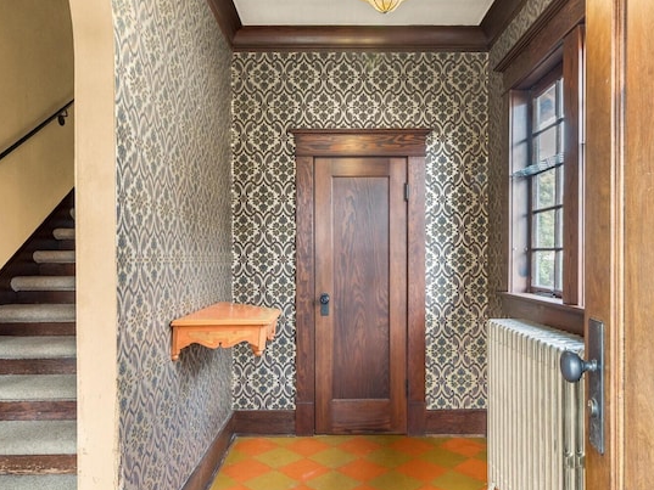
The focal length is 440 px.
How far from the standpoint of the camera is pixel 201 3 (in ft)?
8.56

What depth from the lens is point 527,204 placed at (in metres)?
2.92

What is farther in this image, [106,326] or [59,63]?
[59,63]

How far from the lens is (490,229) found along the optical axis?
335 centimetres

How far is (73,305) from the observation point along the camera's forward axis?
9.23 feet

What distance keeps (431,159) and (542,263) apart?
115 cm

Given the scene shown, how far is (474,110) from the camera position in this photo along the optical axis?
11.2 feet

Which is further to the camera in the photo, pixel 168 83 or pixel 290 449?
pixel 290 449

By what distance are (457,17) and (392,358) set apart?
8.36 ft

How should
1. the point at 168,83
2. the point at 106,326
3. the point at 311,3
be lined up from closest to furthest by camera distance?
the point at 106,326
the point at 168,83
the point at 311,3

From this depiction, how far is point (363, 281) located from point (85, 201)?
219 cm

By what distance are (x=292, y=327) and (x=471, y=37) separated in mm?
2569

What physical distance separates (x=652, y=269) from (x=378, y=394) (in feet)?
9.47

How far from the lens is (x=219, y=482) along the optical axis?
2.62m

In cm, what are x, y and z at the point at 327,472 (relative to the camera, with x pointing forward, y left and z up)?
(272, 0, -142)

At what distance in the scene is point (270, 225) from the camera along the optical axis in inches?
134

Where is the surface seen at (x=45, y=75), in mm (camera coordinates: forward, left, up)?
(3328, 2045, 1228)

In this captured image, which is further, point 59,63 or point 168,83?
point 59,63

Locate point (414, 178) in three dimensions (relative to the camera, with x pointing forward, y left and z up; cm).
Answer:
(337, -67, 50)

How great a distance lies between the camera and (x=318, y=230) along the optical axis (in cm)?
338

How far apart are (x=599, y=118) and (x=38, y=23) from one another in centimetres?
372

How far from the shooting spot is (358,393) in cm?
336

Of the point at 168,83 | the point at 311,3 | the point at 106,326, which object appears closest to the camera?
the point at 106,326
